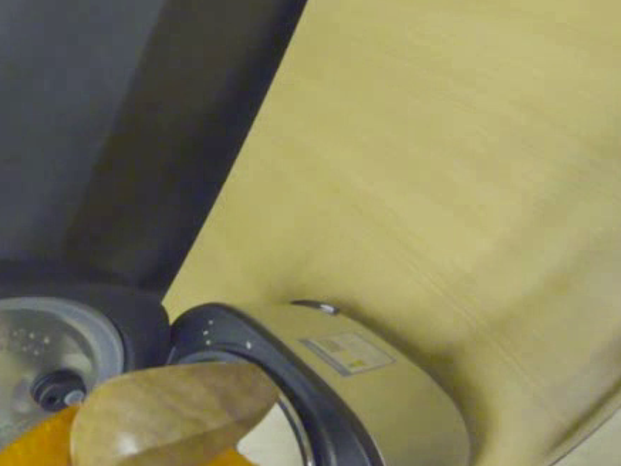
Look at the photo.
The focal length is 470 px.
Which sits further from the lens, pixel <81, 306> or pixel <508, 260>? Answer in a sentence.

Pixel <508, 260> is deeper.

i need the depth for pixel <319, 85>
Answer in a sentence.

Pixel <319, 85> sits about 0.51 m away.

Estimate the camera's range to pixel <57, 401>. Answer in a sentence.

It's roughly 0.29 m from the lens.

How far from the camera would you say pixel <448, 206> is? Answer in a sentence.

It's 0.39 m away.

